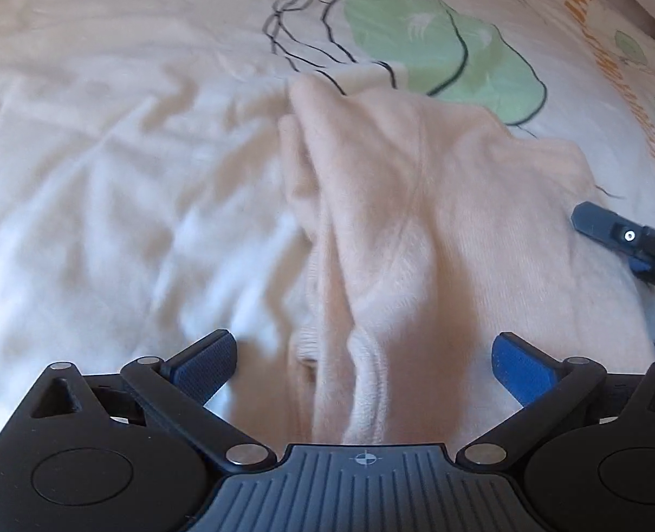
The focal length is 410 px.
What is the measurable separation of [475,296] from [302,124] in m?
0.111

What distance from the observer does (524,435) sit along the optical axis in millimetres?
64

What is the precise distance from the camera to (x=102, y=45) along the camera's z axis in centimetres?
18.6

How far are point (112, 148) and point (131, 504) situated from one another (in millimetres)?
155

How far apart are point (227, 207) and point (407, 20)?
300mm

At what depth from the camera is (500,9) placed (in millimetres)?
461

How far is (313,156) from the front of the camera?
0.170 meters

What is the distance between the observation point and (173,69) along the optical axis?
0.193m

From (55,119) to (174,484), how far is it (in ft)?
0.587

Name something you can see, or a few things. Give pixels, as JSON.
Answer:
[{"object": "small cream knitted sweater", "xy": [423, 218]}]

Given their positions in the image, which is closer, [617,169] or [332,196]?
[332,196]

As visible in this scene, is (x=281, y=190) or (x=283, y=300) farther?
(x=281, y=190)

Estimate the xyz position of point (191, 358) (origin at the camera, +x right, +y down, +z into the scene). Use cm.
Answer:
(-3.8, 2.6, 10.7)

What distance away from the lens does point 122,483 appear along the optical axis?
2.06 inches

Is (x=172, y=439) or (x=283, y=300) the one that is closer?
(x=172, y=439)

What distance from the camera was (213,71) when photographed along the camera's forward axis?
0.664 feet

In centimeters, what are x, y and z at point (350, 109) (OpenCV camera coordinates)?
(1.0, -7.5, 18.4)

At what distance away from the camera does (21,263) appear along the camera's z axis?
0.397 feet
